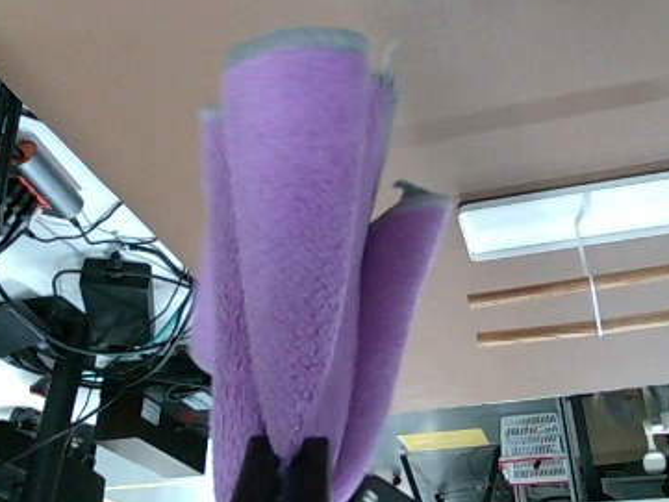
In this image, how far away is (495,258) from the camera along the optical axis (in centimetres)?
74.4

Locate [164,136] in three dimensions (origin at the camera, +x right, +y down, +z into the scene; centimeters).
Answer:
(-14.6, -9.9, 61.3)

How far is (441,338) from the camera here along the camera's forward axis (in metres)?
0.901

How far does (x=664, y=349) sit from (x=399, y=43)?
61.1cm

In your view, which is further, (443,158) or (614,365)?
(614,365)

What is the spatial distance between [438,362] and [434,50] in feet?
1.731

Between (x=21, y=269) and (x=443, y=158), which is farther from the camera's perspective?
(x=21, y=269)

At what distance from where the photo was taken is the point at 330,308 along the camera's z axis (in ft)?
0.533

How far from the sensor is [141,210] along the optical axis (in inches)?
27.79

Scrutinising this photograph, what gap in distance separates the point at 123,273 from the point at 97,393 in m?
0.302

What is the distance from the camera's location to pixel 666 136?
0.595 meters

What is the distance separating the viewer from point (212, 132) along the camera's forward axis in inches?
7.16

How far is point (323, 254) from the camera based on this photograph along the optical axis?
0.540 feet

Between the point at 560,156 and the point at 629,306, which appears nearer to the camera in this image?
the point at 560,156

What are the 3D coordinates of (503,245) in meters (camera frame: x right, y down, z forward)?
(0.170, -0.006, 0.724)

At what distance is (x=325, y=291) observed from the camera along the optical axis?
16.3cm

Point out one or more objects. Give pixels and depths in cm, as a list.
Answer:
- towel (301, 321): 16.0 cm

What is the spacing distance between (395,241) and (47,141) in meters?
0.570
